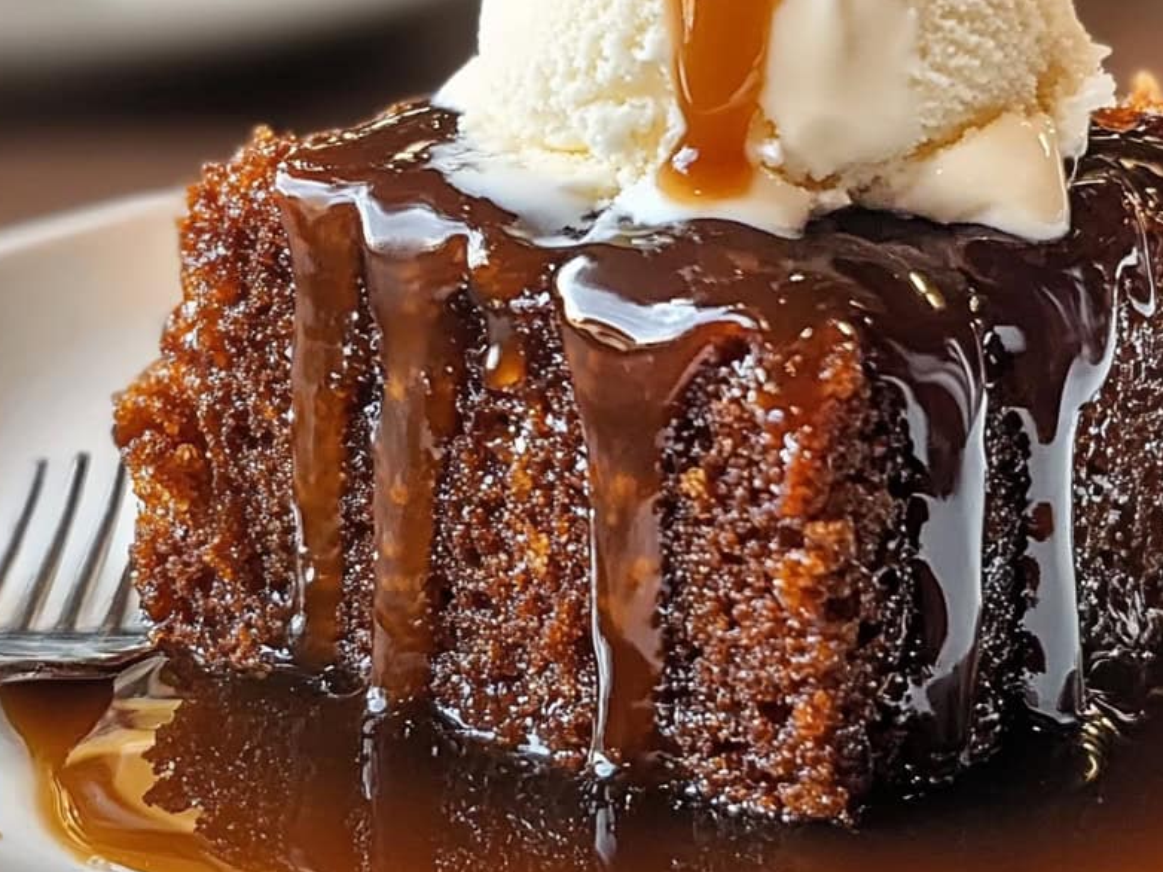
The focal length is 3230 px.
What is the direct line distance between the moist sponge cake at column 720, row 460 and the scoop of vanilla ice cream at column 849, row 40?
1.6 inches

What's the depth to the moist sponge cake at column 720, row 460?
10.2 inches

What's the z-distance of the scoop of vanilla ice cream at column 849, row 40 from the camera?
10.7 inches

